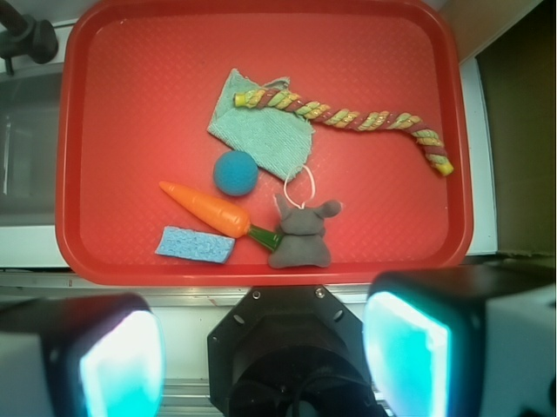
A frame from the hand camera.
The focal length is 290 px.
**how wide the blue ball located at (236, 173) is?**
3.9 centimetres.

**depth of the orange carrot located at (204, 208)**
27.2 centimetres.

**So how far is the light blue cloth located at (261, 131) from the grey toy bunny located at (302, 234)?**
10.9 centimetres.

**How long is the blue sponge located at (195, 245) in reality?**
6.8 centimetres.

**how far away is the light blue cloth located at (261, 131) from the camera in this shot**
28.2 centimetres.

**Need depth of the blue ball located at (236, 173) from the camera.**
25.6 centimetres.

